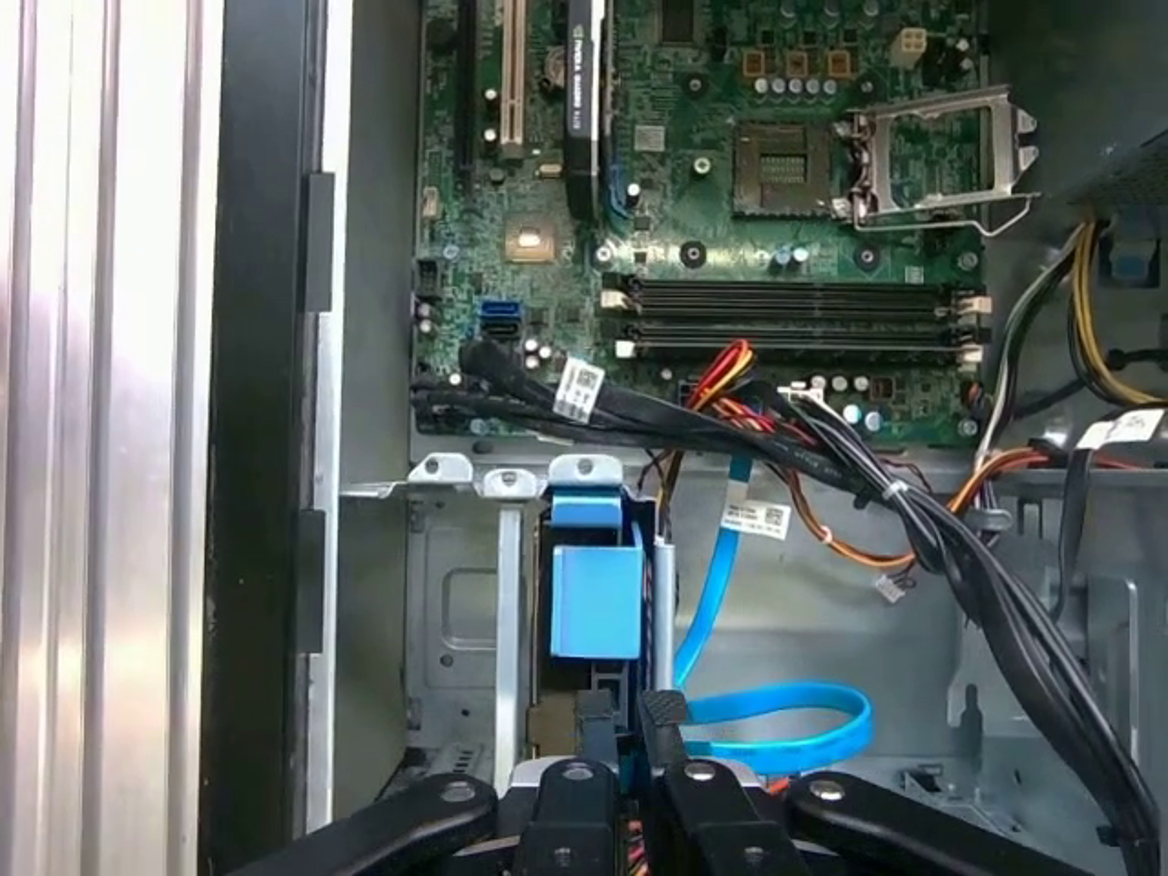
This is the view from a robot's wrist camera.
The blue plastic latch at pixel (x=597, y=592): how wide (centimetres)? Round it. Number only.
2
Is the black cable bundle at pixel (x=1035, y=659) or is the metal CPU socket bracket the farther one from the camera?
metal CPU socket bracket
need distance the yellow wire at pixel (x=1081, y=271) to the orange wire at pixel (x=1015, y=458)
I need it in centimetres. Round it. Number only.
8
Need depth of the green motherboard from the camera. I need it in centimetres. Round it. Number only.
31
